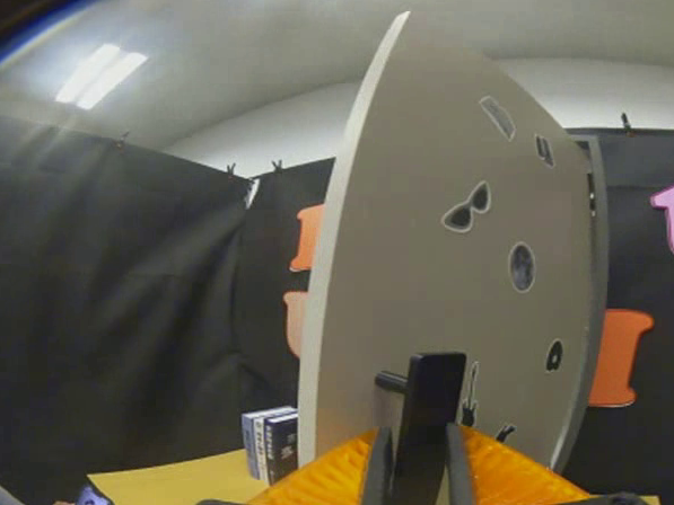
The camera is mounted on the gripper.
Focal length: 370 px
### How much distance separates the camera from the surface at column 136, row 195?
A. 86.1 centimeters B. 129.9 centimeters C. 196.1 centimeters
B.

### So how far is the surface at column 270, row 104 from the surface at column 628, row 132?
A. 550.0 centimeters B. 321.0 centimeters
B.

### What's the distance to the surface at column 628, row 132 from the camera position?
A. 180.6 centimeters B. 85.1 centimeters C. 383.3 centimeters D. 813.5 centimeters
B.

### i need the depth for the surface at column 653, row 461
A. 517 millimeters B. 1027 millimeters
A.

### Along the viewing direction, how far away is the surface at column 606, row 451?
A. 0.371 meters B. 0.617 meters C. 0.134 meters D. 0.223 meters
B.

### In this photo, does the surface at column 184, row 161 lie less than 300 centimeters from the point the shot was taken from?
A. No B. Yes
B.

